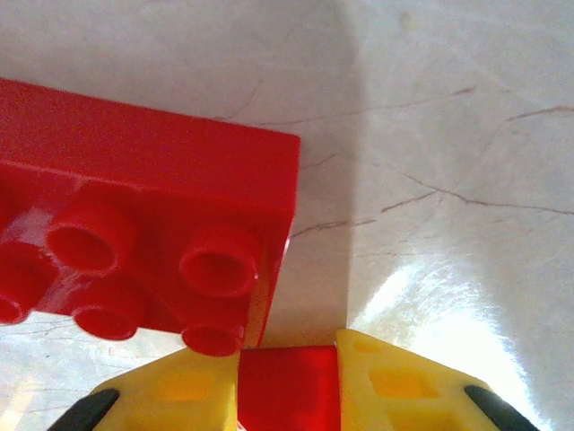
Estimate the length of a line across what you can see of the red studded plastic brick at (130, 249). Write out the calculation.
Actual size ≈ 3.5 cm
Edges: (117, 339), (152, 110)
Size in the image = sqrt((152 - 117)^2 + (339 - 110)^2) = 232 px
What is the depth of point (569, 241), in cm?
6.5
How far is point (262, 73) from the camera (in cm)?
4.9
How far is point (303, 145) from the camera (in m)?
0.056
